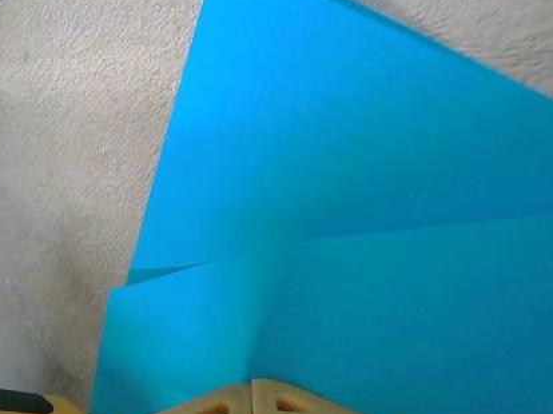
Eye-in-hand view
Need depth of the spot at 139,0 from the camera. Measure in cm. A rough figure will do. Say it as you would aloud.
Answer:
eight centimetres
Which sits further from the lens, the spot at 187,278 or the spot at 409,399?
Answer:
the spot at 187,278
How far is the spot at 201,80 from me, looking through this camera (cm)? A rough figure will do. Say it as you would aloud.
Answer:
eight centimetres
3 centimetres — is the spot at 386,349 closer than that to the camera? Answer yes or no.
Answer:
no
